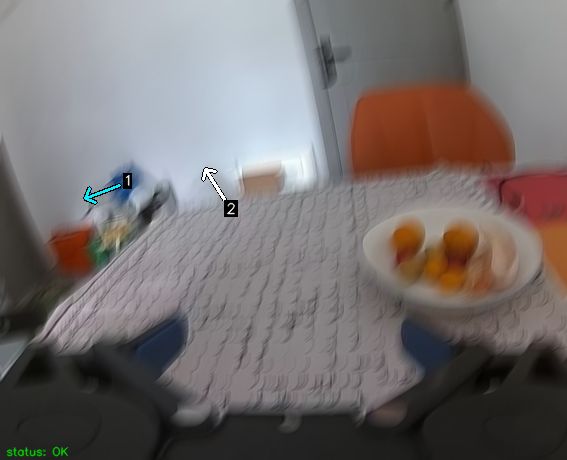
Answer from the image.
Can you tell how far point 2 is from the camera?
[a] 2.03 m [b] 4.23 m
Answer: a
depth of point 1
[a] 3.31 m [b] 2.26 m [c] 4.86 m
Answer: b
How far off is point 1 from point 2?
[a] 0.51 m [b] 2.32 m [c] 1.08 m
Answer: c
